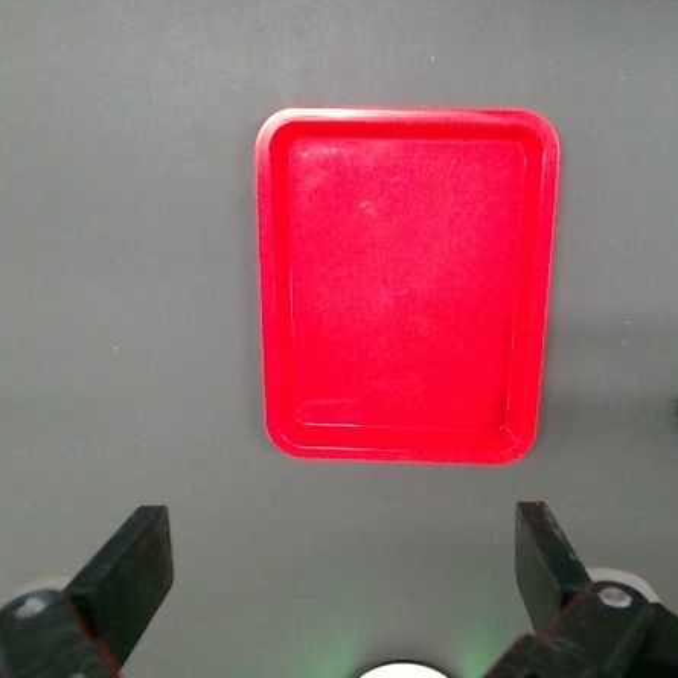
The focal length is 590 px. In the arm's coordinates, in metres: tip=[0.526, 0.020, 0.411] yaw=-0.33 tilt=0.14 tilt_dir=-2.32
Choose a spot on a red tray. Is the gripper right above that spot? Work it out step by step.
Red tray: pixel (407, 284)
Where the gripper would land: (396, 289)
Error right in the image ~ 0.010 m
Error up in the image ~ 0.005 m
Image right, in the arm's axes = (cos(yaw), sin(yaw)) = (cos(-0.33), sin(-0.33)) = (0.946, -0.324)
Image up, in the arm's axes = (-sin(yaw), cos(yaw)) = (0.324, 0.946)
Move = error right * image right + error up * image up = 0.010 * (0.946, -0.324) + 0.005 * (0.324, 0.946) = (0.011, 0.001) m
Target = tip + move = (0.526, 0.020) + (0.011, 0.001) = (0.537, 0.021) m
Distance to move = sqrt(0.011**2 + 0.001**2) = 0.011 m
Lined up (within 0.02 m)? 0.011 < 0.02, so yes
